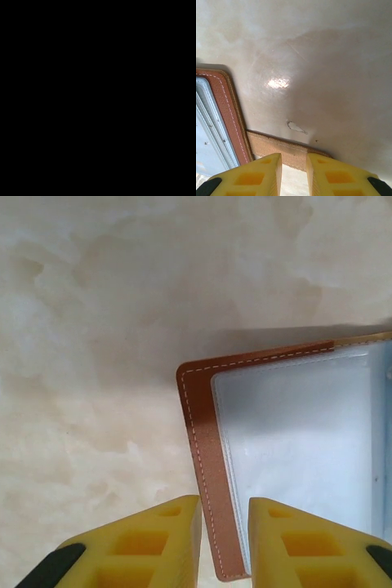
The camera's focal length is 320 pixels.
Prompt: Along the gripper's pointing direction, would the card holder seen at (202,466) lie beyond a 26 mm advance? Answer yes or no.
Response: yes

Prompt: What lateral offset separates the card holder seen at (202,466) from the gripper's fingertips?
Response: Best guess: 9 mm to the left.

